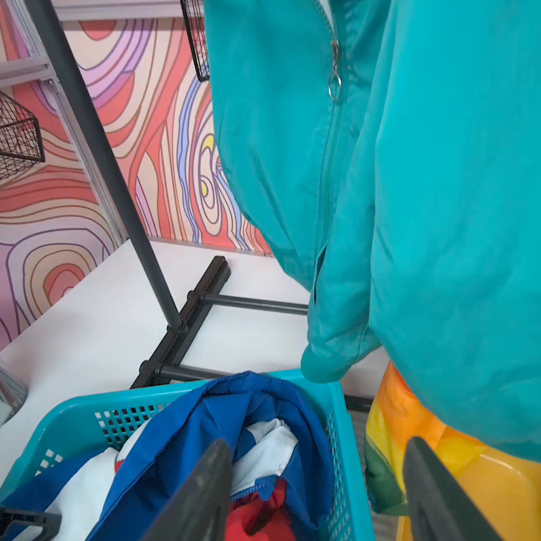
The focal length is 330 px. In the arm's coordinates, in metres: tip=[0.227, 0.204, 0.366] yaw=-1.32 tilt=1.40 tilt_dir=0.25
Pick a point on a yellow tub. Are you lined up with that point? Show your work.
Yellow tub: at (520, 493)
Spot straight below the gripper: below the picture
Gap right in the picture: about 0.233 m
Gap up in the picture: about 0.124 m
Picture right, in the arm's axes = (cos(yaw), sin(yaw)) = (cos(-1.32), sin(-1.32)) = (0.248, -0.969)
Picture up, in the arm's axes = (-sin(yaw), cos(yaw)) = (0.969, 0.248)
Move = gap right * picture right + gap up * picture up = 0.233 * (0.248, -0.969) + 0.124 * (0.969, 0.248) = (0.178, -0.195) m
Target = tip + move = (0.227, 0.204) + (0.178, -0.195) = (0.405, 0.009) m
Distance to move = sqrt(0.178^2 + (-0.195)^2) = 0.264 m
Lined up (within 0.02 m)? 0.264 >= 0.02, so no
